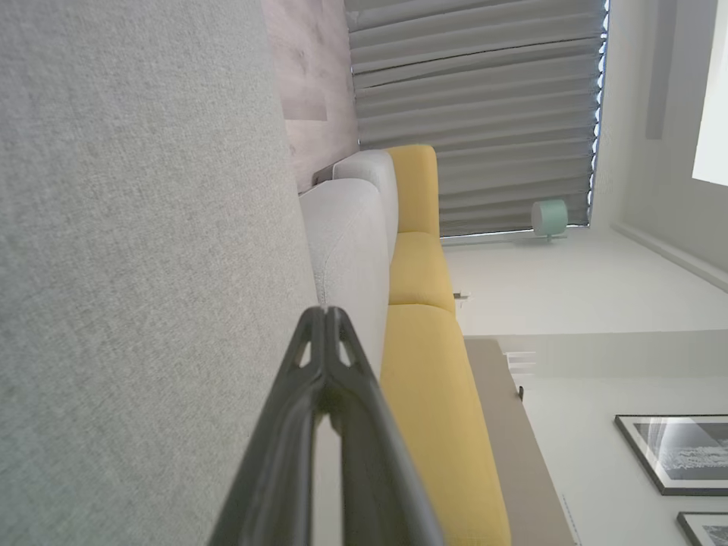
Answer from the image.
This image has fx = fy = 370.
checking depth order, the point at (518, 404) or the point at (672, 331) nearer the camera? Answer: The point at (518, 404) is closer to the camera.
camera distance: the point at (409, 171) less than the point at (346, 265)? (yes/no) Answer: No
How much is the distance from the point at (409, 171) to the point at (710, 249) in meters? A rough figure will do. Answer: I'd say 2.0m.
Of the point at (460, 218) and the point at (470, 474), which is a longer way from the camera? Answer: The point at (460, 218).
Does the gap between the lens and the point at (710, 249) exceed 6m? (yes/no) Answer: No
